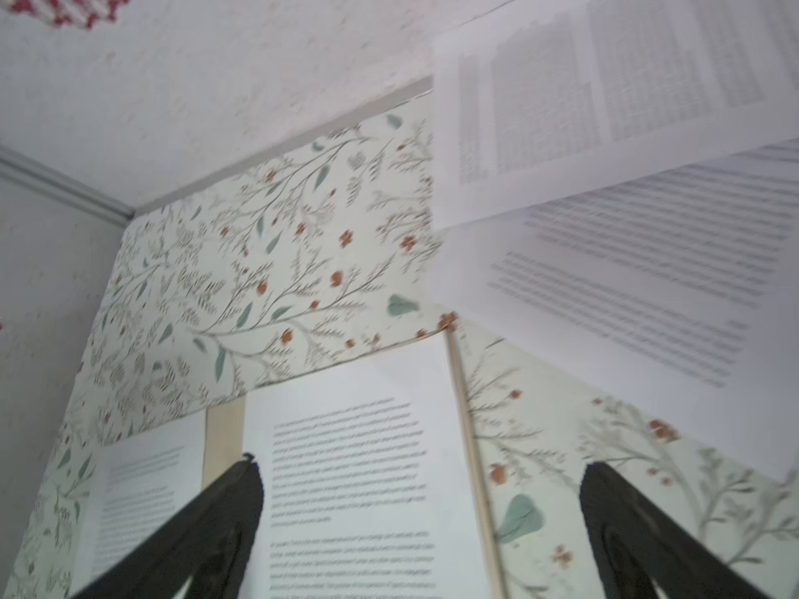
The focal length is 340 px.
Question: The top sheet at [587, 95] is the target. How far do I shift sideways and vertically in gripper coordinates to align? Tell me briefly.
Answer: The gripper should go 132 millimetres right and 97 millimetres up.

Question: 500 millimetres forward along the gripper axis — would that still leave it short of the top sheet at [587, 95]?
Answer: nope

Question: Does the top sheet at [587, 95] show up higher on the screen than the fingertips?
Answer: Yep.

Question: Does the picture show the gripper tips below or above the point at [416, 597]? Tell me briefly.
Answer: The gripper tips appear above the point at [416, 597] in the picture.

